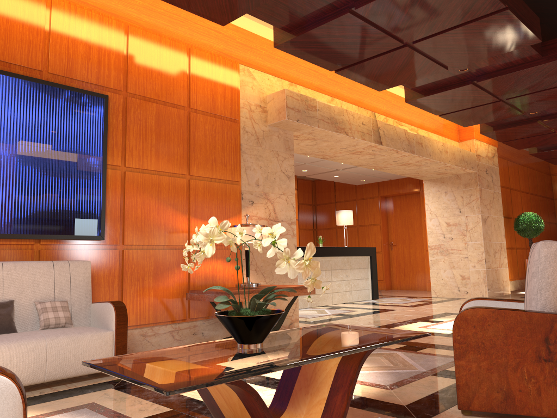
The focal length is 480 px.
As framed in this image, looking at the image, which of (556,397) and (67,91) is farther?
(67,91)

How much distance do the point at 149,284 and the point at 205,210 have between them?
3.54 feet

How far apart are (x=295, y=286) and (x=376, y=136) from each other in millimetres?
3498

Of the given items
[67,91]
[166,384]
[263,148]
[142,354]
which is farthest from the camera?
[263,148]

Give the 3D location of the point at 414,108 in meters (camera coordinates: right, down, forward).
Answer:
(2.74, -1.63, 9.69)

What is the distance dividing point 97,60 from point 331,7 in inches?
95.2

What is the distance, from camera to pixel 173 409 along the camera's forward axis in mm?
2960

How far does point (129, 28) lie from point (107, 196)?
6.07ft

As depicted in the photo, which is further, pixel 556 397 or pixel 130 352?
pixel 130 352

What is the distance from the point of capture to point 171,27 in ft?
18.5

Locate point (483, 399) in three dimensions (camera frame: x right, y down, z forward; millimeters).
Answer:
(1124, 1149, 2639)

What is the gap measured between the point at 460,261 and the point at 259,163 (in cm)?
646

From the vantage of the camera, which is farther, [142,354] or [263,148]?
[263,148]

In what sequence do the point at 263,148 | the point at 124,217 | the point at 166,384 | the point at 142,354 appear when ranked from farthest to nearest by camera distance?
the point at 263,148, the point at 124,217, the point at 142,354, the point at 166,384

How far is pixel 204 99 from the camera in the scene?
581 cm

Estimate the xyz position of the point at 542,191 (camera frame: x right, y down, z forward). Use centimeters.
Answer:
(824, 5, 1503)

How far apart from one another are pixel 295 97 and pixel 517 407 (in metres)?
4.76

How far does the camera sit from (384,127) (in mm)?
8122

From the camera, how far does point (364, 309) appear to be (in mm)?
8522

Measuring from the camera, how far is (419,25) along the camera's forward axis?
5038mm

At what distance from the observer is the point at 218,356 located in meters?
2.03

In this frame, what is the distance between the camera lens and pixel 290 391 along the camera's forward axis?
97.6 inches

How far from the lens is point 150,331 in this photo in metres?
4.99
